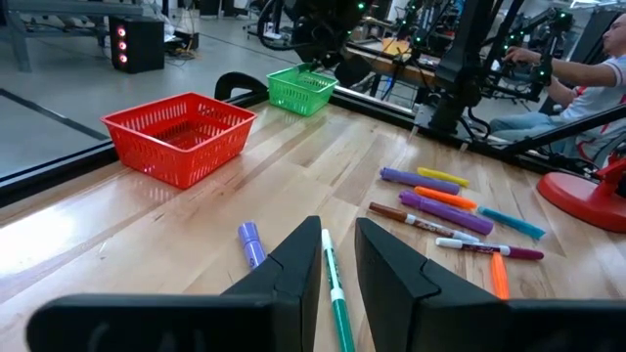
Question: Is less or more of the purple marker at 412,199 found on the photo's left half than on its right half?
[A] less [B] more
Answer: [A] less

Question: If the camera image were accidentally flipped horizontally twice, which side of the gripper would the yellow marker at 424,171 be on, left or right?
[A] left [B] right
Answer: [B] right

